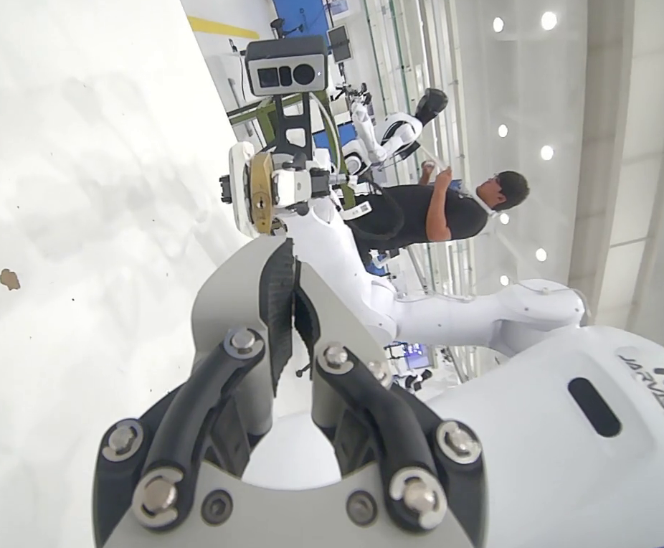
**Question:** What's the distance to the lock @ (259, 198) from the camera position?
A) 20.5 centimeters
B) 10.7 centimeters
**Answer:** A

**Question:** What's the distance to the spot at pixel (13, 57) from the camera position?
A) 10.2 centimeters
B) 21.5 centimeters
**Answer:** B

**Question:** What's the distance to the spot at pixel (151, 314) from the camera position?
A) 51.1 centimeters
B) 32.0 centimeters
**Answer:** B

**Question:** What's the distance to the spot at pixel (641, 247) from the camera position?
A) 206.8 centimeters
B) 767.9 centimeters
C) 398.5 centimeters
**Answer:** C

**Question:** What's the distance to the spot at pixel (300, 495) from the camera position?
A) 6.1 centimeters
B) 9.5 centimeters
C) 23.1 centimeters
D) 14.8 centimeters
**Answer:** A

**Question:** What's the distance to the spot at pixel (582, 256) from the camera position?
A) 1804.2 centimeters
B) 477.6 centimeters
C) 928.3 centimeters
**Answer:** B

